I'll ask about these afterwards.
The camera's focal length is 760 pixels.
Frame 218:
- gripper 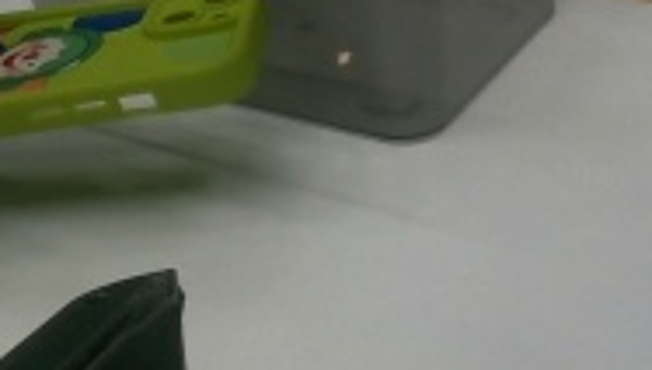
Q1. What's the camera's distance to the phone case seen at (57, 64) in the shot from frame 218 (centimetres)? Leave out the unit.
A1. 27.0

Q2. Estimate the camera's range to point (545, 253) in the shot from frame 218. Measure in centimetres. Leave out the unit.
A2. 24.6

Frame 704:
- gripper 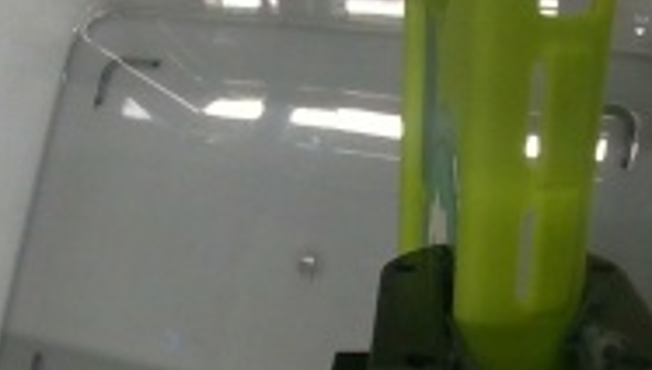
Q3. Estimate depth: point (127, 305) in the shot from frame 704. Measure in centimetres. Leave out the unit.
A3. 26.8

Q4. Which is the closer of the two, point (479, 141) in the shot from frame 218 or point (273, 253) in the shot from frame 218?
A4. point (273, 253) in the shot from frame 218

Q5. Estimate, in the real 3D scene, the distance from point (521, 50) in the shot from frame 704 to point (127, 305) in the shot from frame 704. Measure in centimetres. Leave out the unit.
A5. 21.9

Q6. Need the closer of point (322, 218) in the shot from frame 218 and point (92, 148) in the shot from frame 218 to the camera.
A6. point (322, 218) in the shot from frame 218

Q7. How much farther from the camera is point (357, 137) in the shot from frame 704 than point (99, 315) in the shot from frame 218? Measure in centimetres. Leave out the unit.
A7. 17.3

